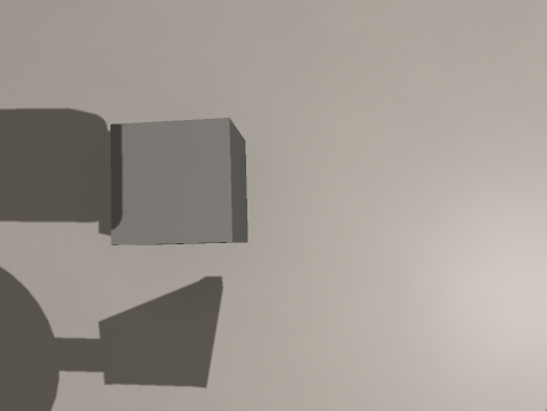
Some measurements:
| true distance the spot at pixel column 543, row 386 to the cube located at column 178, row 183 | 16cm |
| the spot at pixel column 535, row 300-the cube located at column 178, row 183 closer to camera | the cube located at column 178, row 183 |
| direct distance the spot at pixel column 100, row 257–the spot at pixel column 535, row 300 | 18cm |
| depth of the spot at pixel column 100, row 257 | 23cm |
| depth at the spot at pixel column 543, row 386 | 21cm |
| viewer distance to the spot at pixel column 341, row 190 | 22cm |
